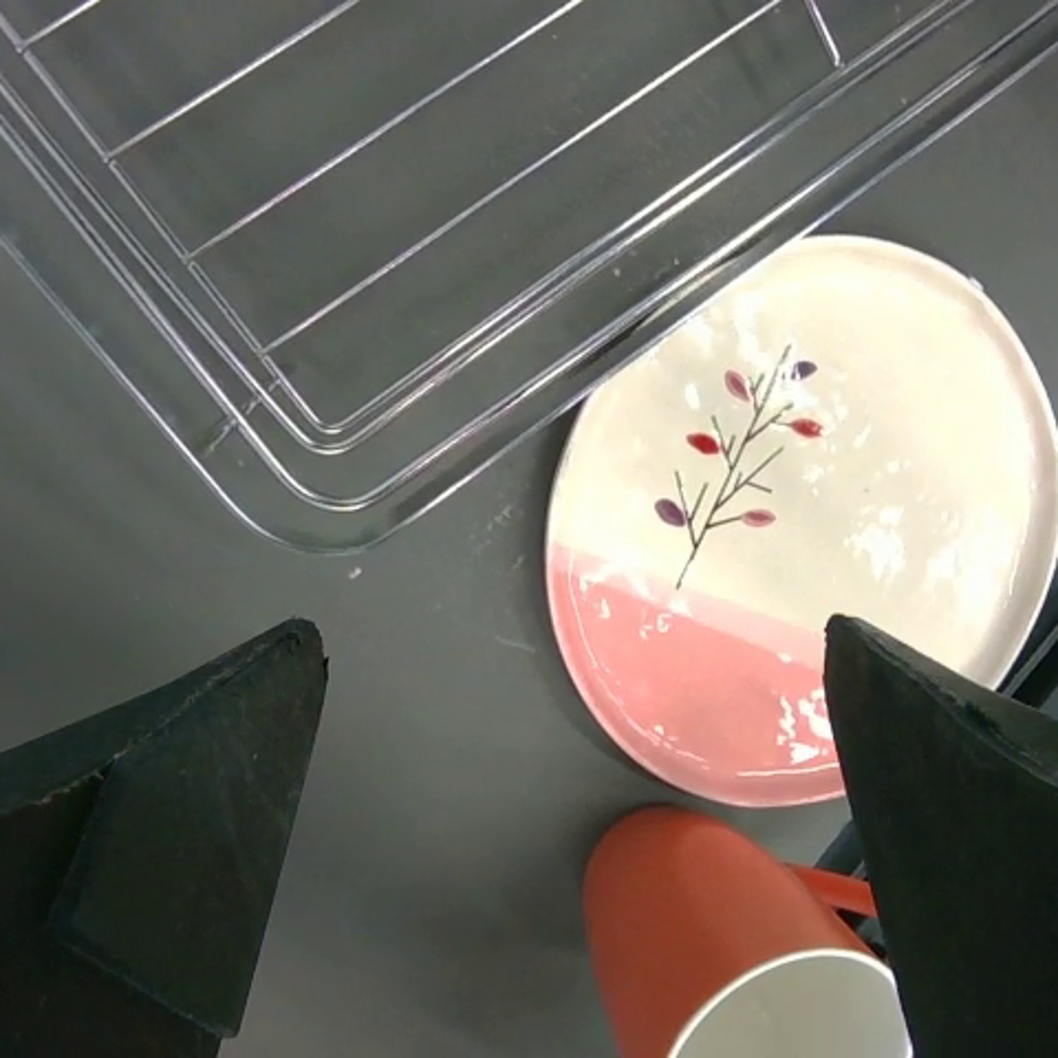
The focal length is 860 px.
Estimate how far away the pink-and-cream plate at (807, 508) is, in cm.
32.1
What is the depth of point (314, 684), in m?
0.145
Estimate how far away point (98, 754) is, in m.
0.088
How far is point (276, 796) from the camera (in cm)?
12.8
